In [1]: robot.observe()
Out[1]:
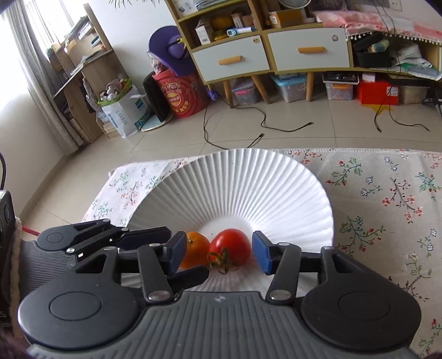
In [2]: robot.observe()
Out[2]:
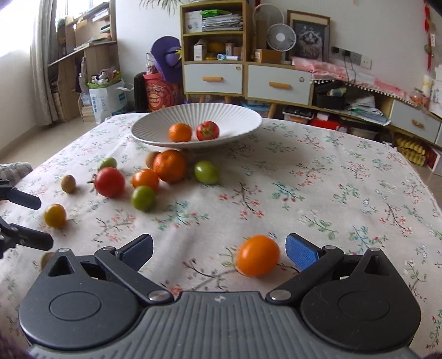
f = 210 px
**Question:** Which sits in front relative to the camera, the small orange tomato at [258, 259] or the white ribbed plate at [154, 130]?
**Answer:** The small orange tomato, it seems.

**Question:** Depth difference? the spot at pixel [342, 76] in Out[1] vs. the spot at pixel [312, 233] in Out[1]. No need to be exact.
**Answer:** The spot at pixel [342, 76] in Out[1] is farther by 58 cm.

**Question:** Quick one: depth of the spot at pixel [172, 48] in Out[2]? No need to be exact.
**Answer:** Roughly 109 cm from the viewpoint.

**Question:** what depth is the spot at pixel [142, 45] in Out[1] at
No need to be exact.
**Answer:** Roughly 113 cm from the viewpoint.

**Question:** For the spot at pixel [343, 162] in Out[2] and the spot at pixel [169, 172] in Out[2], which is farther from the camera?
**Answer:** The spot at pixel [343, 162] in Out[2], by depth.

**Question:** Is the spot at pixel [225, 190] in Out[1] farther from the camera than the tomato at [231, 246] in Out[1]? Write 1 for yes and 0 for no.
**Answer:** 1

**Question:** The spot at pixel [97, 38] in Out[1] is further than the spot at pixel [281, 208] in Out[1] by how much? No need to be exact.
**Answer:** That's about 93 cm.

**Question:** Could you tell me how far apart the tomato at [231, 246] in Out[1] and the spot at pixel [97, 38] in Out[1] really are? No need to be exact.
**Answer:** The distance is about 188 cm.

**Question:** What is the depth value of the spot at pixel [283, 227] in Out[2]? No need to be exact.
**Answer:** 19 cm, roughly.

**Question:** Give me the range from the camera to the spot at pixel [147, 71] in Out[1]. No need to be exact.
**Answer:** It's about 130 cm away.

